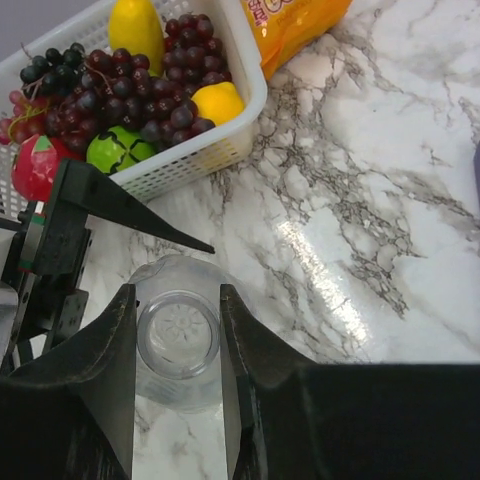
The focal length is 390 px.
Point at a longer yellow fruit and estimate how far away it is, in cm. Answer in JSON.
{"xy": [134, 29], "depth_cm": 44.0}
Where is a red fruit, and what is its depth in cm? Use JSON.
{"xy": [39, 157], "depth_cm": 43.2}
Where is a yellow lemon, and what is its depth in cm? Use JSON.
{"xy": [219, 102], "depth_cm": 38.8}
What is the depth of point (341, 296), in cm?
35.7
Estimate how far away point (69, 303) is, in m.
0.233
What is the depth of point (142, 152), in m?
0.418
